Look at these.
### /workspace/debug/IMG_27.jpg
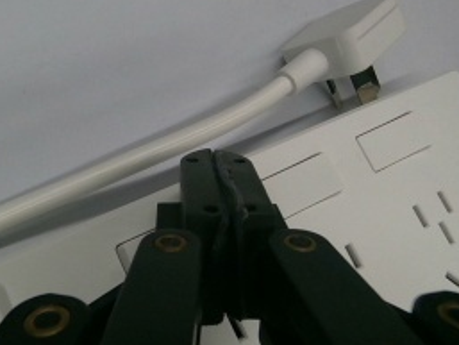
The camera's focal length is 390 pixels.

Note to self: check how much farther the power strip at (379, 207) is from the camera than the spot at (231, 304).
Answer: I'd say 4.9 cm.
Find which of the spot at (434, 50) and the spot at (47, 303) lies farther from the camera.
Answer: The spot at (434, 50) is deeper.
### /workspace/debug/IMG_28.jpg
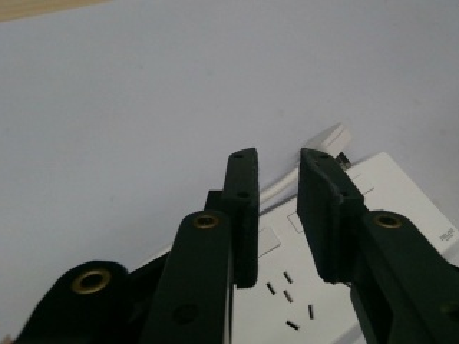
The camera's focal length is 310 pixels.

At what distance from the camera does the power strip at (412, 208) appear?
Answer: The depth is 21.6 cm.
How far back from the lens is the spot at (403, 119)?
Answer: 29.6 cm or so.
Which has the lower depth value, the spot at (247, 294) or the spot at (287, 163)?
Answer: The spot at (247, 294) is nearer the lens.
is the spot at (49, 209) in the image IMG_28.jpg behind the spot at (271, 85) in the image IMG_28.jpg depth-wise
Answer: no
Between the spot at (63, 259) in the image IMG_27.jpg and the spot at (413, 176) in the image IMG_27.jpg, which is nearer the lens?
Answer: the spot at (63, 259) in the image IMG_27.jpg
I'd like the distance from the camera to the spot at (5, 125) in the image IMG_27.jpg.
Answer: The camera is 12.2 cm from the spot at (5, 125) in the image IMG_27.jpg.
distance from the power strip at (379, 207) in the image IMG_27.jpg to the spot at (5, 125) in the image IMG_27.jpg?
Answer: 12.6 cm
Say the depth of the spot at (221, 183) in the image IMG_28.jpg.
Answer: I'd estimate 24.7 cm.
